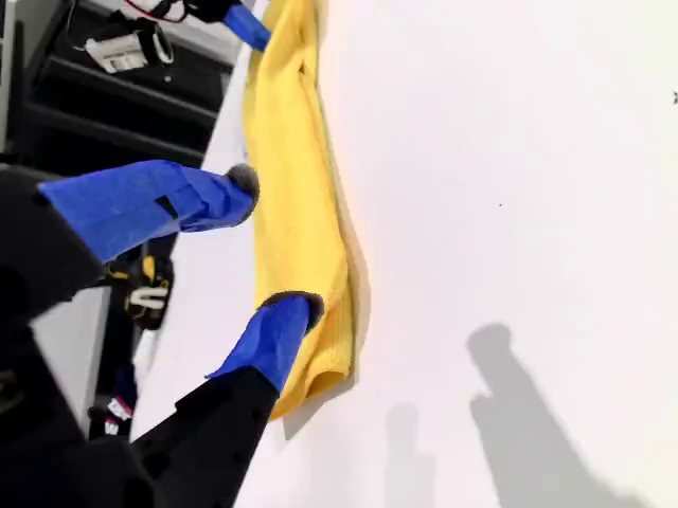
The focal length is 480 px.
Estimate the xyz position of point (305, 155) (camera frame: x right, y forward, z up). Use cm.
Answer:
(-2.5, 30.6, 6.4)

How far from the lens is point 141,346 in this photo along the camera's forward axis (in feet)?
2.75

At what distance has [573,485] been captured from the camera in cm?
13.6

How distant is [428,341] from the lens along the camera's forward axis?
0.645ft

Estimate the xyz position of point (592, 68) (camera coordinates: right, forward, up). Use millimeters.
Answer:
(80, 155, 60)

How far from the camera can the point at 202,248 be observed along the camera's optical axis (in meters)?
0.59

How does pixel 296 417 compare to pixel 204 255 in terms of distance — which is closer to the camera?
pixel 296 417

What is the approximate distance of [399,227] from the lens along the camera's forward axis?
0.751ft

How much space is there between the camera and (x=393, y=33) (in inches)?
10.58

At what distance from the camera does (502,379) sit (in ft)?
0.53

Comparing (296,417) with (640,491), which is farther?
(296,417)

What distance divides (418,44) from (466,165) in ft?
0.28

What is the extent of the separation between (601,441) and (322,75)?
292 mm

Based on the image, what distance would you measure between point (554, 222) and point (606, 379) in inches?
1.99

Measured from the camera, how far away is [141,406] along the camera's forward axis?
2.410 feet

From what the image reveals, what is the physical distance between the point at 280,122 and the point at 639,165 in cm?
25.8

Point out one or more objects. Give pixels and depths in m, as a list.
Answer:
- towel (297,212): 0.304 m

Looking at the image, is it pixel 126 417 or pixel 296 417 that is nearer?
pixel 296 417
